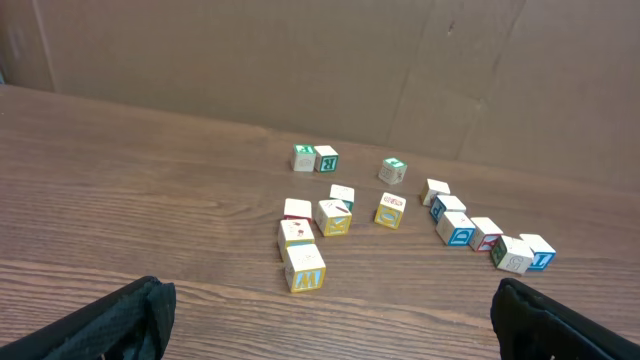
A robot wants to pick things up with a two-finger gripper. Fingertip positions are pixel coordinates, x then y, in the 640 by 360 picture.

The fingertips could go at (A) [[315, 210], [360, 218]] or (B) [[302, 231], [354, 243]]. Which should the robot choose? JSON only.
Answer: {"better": "A", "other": "slips"}

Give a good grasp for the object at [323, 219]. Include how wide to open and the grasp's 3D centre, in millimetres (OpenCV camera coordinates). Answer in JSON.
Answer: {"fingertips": [[309, 210], [357, 222]], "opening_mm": 60, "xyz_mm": [15, 43, 397]}

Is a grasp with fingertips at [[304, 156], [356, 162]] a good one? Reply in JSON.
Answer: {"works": false, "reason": "slips"}

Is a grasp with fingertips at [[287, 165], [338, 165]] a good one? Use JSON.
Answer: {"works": true}

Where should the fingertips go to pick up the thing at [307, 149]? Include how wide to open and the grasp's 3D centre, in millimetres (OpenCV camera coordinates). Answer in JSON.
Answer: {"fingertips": [[285, 160], [340, 168]], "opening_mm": 86, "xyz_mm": [-12, -25, 502]}

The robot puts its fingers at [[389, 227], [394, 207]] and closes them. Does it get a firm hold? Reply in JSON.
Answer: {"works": true}

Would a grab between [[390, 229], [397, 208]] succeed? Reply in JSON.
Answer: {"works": true}

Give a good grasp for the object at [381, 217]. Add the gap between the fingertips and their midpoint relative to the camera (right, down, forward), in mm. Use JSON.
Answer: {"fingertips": [[369, 209], [407, 221]], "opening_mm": 51, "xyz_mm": [86, 45, 418]}

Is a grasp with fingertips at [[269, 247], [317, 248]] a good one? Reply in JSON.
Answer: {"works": true}

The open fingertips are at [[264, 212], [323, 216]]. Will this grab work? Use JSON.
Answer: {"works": false, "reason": "off_balance"}

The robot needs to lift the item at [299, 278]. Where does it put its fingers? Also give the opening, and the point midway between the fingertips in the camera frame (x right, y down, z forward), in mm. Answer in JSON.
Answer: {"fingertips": [[264, 246], [321, 247]], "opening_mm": 59, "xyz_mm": [-29, 69, 338]}

